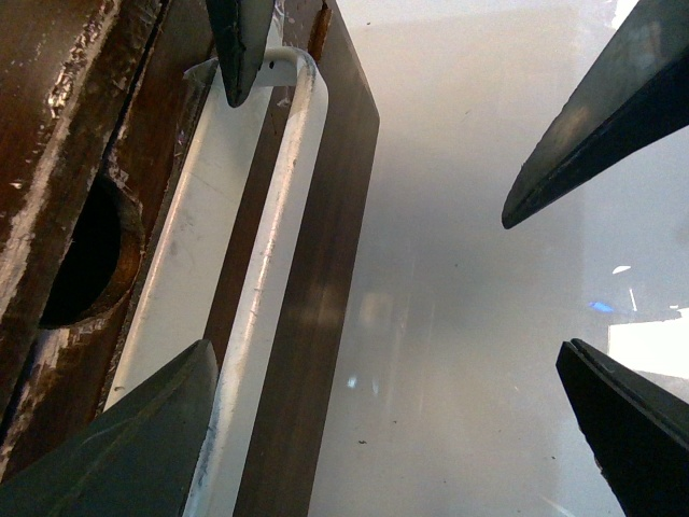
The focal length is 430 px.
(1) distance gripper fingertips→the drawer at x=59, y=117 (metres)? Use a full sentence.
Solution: The drawer at x=59, y=117 is located 0.092 m from the end effector's fingertips.
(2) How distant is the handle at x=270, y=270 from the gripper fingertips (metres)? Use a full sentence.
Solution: The handle at x=270, y=270 sits 0.039 m from the gripper's fingertips.
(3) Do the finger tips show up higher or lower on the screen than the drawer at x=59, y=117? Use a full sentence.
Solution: The finger tips are lower in the image.
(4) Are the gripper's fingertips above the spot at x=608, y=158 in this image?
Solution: No.
